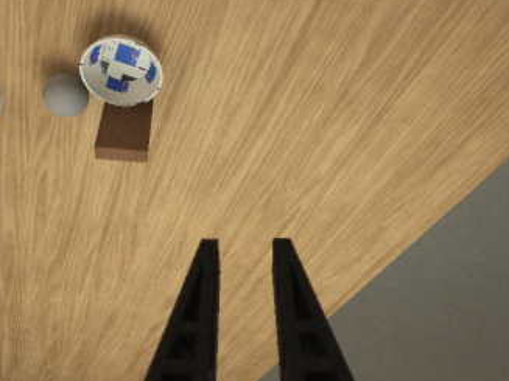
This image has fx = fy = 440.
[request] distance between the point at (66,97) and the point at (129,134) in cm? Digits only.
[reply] 6.2
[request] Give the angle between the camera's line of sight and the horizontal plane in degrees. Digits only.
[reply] 40
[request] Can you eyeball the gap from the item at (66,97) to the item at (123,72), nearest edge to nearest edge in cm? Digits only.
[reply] 0.7
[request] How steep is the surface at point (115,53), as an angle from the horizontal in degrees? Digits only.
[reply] 0
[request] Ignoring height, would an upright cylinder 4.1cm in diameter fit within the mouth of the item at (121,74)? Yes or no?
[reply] Yes
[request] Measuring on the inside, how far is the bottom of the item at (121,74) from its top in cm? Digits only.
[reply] 2.3
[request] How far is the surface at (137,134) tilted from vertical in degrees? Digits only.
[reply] 0
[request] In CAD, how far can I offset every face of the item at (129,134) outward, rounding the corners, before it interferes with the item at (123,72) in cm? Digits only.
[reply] 0.6
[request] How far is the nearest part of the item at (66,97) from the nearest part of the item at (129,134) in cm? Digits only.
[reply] 1.4
